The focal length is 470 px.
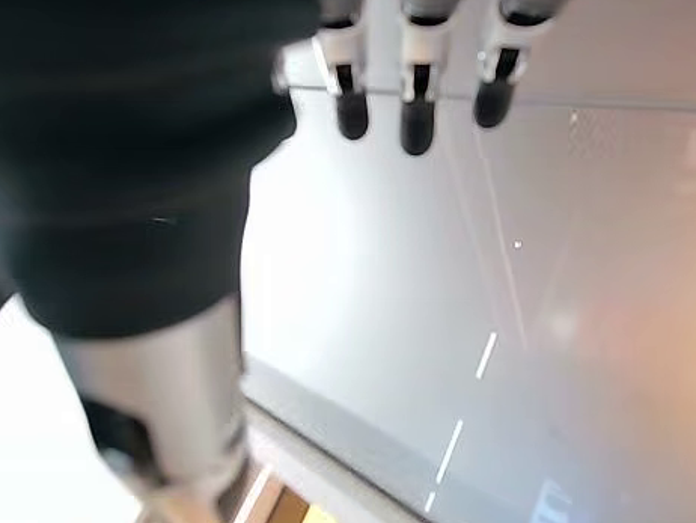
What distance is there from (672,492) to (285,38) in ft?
1.557

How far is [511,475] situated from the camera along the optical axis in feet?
1.422

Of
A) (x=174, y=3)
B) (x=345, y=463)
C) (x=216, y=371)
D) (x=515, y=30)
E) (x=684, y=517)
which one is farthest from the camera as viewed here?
(x=345, y=463)

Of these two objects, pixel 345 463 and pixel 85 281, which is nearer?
pixel 85 281

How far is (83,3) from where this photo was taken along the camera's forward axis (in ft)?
0.149

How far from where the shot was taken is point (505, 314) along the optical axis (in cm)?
45.2

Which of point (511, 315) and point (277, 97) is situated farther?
point (511, 315)

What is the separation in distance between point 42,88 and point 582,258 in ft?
1.454

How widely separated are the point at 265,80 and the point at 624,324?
43.3 cm

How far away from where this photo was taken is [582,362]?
1.386ft

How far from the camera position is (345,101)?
162 millimetres

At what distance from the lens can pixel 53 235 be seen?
5.7 cm

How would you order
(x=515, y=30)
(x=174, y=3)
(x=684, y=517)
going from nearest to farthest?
(x=174, y=3) < (x=515, y=30) < (x=684, y=517)

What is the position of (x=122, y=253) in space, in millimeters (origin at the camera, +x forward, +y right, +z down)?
(61, -29, -1)

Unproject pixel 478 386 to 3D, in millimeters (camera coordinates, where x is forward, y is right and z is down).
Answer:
(462, 126, 121)

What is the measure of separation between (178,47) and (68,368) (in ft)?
0.165

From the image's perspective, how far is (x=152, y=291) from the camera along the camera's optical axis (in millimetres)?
65

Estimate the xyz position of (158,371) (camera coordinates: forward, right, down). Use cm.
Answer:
(7.2, -2.8, 1.6)

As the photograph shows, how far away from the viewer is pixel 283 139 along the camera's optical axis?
67 millimetres

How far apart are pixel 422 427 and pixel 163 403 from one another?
0.434m

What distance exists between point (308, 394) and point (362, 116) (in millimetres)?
409

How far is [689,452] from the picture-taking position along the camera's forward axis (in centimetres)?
38.7

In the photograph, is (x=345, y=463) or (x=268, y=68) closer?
(x=268, y=68)
